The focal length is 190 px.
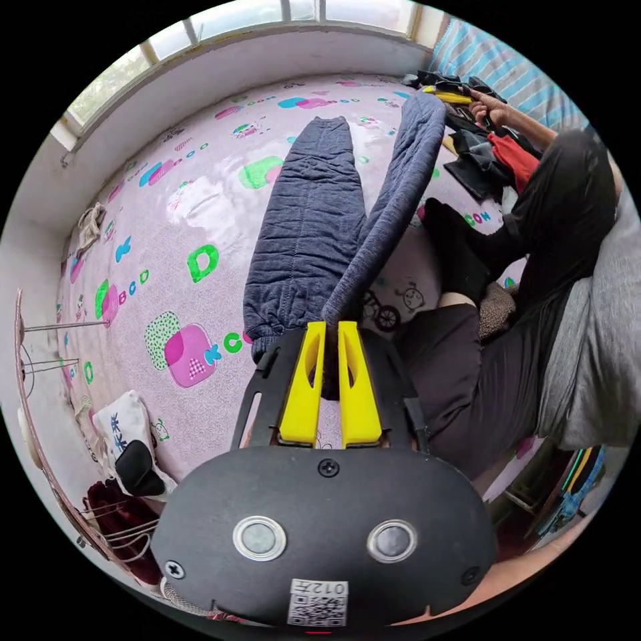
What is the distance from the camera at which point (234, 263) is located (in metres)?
0.442

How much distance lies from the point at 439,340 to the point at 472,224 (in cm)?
49.4

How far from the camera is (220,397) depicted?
0.414m

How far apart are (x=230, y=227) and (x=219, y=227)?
4.0 cm

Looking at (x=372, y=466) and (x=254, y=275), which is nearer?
(x=372, y=466)

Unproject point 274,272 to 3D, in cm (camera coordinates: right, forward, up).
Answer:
(-10.8, 38.1, 11.5)

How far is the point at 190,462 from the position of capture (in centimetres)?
38.8

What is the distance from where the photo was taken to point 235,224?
1.485 ft

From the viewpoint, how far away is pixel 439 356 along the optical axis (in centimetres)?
29.8

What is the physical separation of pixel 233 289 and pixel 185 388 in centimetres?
30.2

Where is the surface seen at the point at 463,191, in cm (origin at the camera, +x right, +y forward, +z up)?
(52.5, 47.8, 50.7)

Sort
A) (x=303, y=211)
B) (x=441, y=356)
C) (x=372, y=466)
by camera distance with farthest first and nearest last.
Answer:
(x=303, y=211) → (x=441, y=356) → (x=372, y=466)

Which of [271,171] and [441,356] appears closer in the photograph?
[441,356]

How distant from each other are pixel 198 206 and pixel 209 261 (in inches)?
9.37

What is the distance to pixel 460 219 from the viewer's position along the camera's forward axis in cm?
38.2

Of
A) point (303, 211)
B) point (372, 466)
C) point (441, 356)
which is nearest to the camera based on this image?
point (372, 466)

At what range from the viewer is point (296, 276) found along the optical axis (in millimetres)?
382

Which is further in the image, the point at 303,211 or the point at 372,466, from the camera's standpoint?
the point at 303,211

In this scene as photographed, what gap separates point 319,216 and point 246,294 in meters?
0.247

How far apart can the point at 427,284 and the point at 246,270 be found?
18.53 inches

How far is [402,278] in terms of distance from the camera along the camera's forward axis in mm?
442

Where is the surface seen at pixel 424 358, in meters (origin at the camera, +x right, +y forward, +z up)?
(0.182, 0.311, -0.060)

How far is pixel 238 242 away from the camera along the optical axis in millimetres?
447
